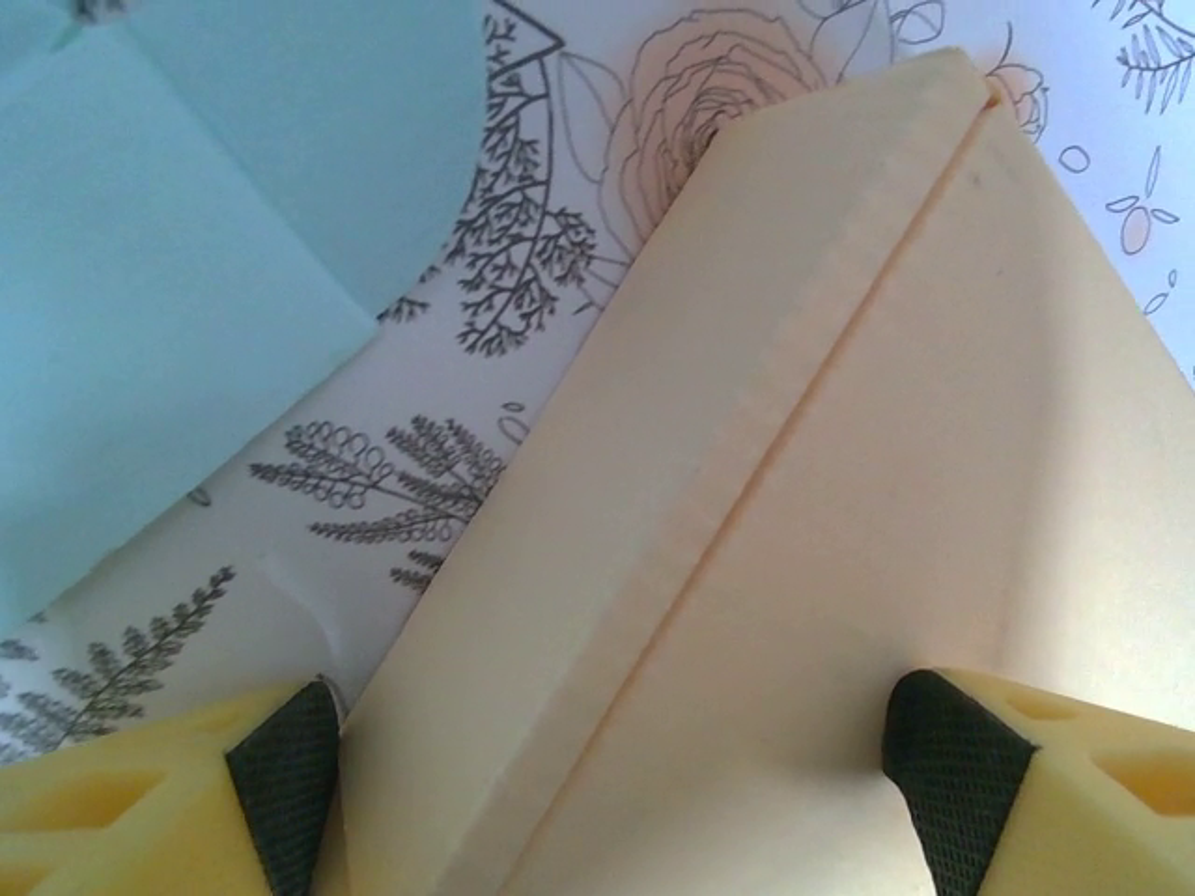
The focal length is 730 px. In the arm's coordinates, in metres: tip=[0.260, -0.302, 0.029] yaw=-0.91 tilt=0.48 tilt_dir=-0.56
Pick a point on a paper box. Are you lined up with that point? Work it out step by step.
Paper box: at (865, 437)
Where the gripper would land: (617, 715)
Gap right in the picture ~ 0.025 m
Gap up in the picture ~ 0.037 m
Picture right, in the arm's axes = (cos(yaw), sin(yaw)) = (cos(-0.91), sin(-0.91)) = (0.614, -0.790)
Picture up, in the arm's axes = (-sin(yaw), cos(yaw)) = (0.790, 0.614)
Move = gap right * picture right + gap up * picture up = 0.025 * (0.614, -0.790) + 0.037 * (0.790, 0.614) = (0.045, 0.003) m
Goal = tip + move = (0.260, -0.302) + (0.045, 0.003) = (0.305, -0.299) m
Distance to move = sqrt(0.045**2 + 0.003**2) = 0.045 m
Lined up (within 0.02 m)? 0.045 >= 0.02, so no
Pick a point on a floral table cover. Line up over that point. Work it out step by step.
Floral table cover: at (288, 570)
Where the gripper would land: (617, 715)
Gap right in the picture ~ -0.035 m
Gap up in the picture ~ 0.020 m
Picture right, in the arm's axes = (cos(yaw), sin(yaw)) = (cos(-0.91), sin(-0.91)) = (0.614, -0.790)
Picture up, in the arm's axes = (-sin(yaw), cos(yaw)) = (0.790, 0.614)
Move = gap right * picture right + gap up * picture up = -0.035 * (0.614, -0.790) + 0.020 * (0.790, 0.614) = (-0.006, 0.040) m
Goal = tip + move = (0.260, -0.302) + (-0.006, 0.040) = (0.254, -0.262) m
Distance to move = sqrt((-0.006)**2 + 0.040**2) = 0.040 m
Already lined up (within 0.02 m)? 0.040 >= 0.02, so no
